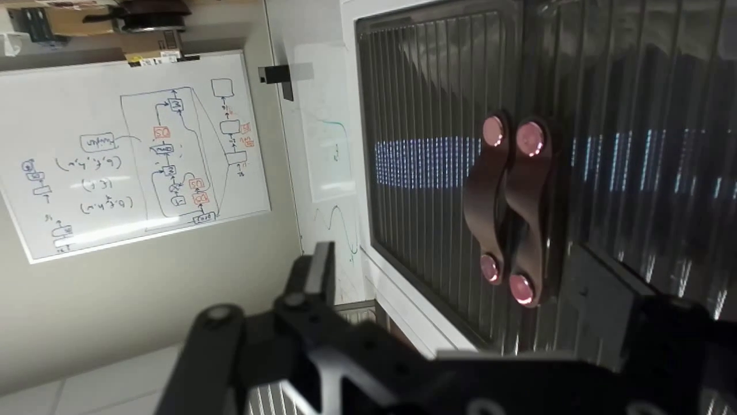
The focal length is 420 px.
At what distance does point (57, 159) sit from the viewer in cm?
218.6

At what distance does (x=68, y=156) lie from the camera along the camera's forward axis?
7.234 feet

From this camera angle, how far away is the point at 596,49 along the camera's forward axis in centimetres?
15.5

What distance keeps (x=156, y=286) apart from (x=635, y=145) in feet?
9.236

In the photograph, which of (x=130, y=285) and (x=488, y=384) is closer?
(x=488, y=384)

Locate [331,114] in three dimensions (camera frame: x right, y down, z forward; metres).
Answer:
(-0.138, -0.342, 1.562)

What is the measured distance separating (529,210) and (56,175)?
2.646 m

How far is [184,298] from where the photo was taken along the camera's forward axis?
2641 millimetres

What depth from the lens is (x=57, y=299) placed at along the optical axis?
2.359m

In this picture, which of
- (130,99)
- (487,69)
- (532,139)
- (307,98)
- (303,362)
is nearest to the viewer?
(303,362)

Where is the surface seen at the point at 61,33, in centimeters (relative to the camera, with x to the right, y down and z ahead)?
(-134.7, -76.4, 185.2)

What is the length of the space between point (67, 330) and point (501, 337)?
289.7 centimetres

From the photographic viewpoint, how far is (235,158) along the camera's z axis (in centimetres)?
255.7

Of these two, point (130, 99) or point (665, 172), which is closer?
point (665, 172)

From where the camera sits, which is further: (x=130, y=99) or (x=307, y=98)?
(x=130, y=99)

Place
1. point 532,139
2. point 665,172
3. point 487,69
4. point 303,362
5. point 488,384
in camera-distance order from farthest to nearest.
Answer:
point 487,69, point 532,139, point 665,172, point 303,362, point 488,384

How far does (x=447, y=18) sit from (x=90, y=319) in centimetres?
287.1

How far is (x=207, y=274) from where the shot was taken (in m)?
2.662

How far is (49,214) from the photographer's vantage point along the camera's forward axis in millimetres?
2238

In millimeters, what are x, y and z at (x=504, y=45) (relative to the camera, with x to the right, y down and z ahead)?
(62, -74, 193)

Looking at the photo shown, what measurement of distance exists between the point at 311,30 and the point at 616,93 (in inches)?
61.86

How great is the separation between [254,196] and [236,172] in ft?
0.609

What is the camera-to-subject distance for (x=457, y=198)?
25.9 cm
